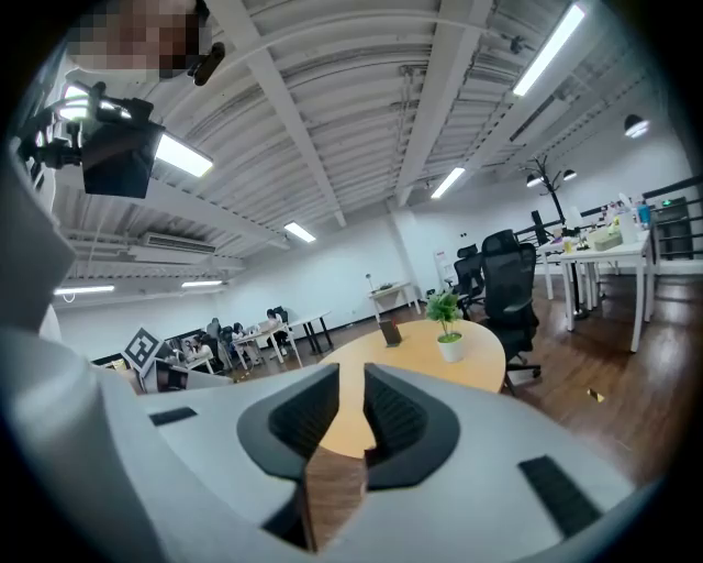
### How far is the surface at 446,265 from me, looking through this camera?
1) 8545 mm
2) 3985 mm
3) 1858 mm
2)

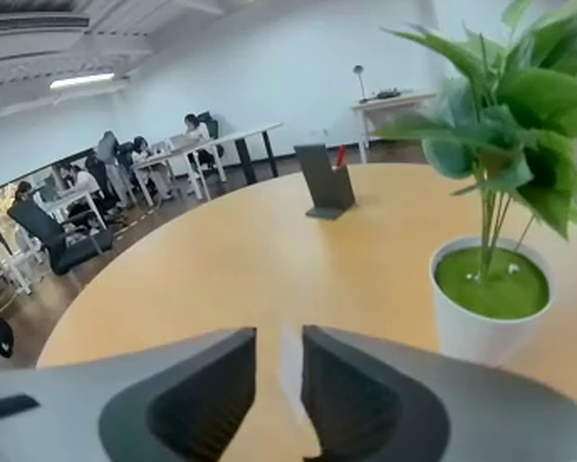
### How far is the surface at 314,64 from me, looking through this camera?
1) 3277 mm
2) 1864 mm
1)

